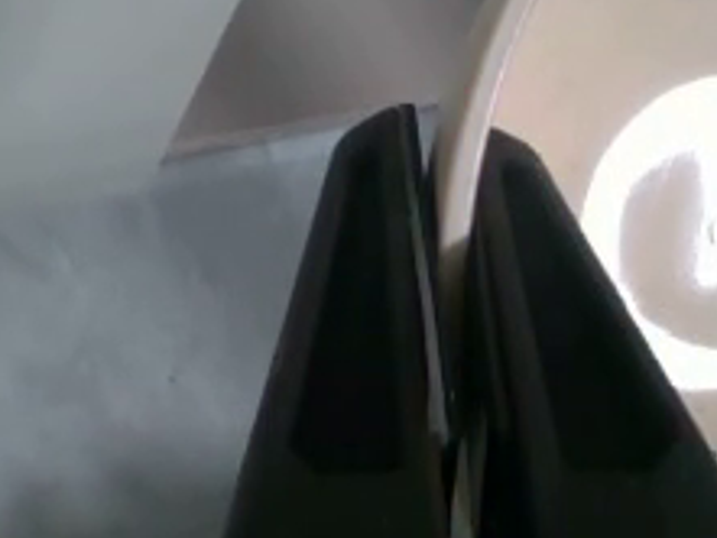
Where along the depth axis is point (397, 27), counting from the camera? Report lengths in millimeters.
769 millimeters.
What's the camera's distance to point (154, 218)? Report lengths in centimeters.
78.7 centimeters.
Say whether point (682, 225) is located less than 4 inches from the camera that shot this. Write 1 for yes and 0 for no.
0
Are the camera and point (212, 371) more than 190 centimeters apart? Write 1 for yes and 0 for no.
0
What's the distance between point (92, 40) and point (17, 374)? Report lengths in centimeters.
34.6 centimeters.
